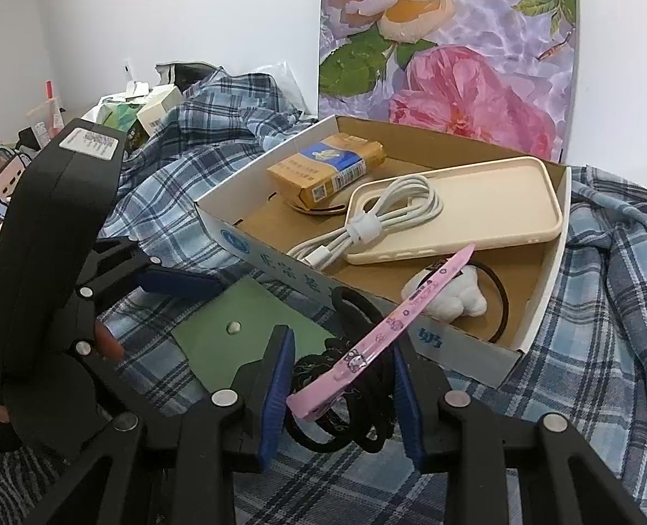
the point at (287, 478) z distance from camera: 13 centimeters
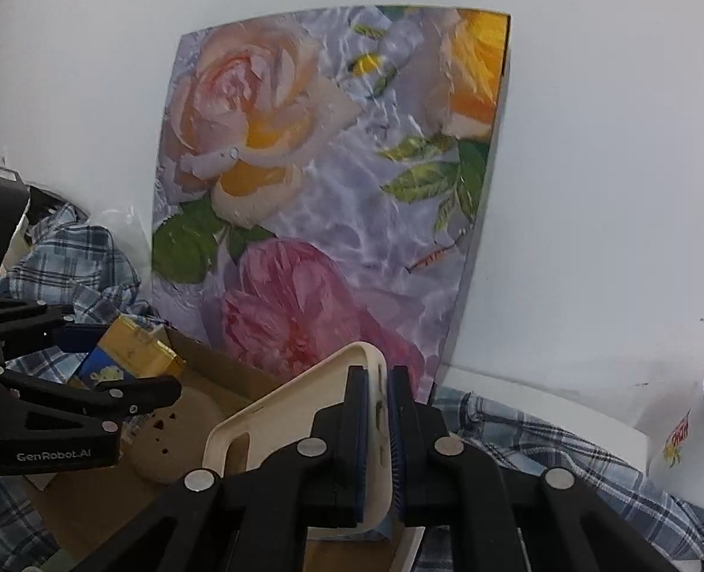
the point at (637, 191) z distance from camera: 20 centimeters
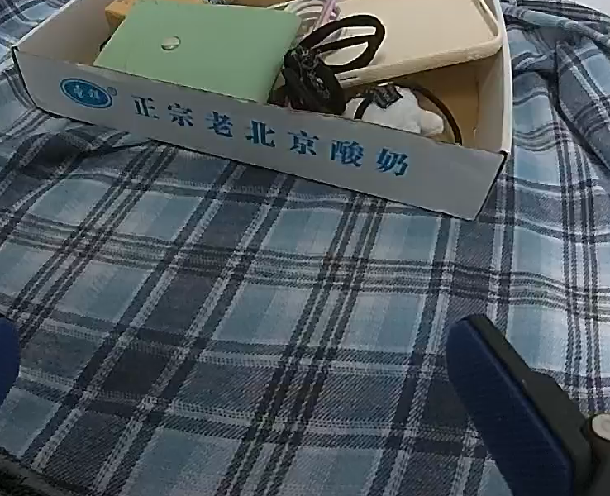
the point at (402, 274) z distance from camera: 19 centimeters
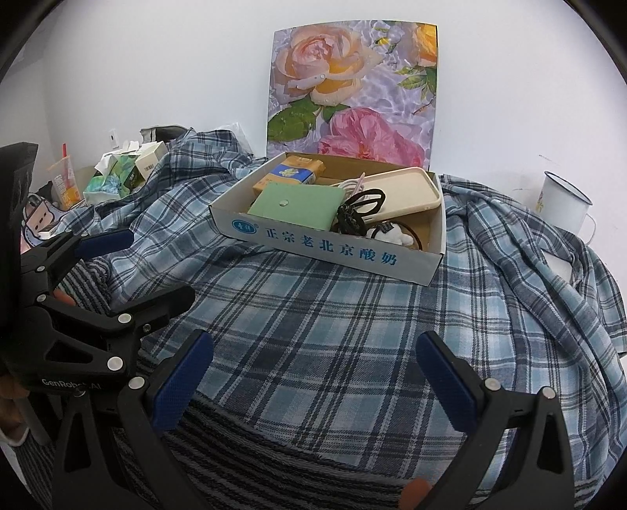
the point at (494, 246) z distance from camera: 21 centimeters
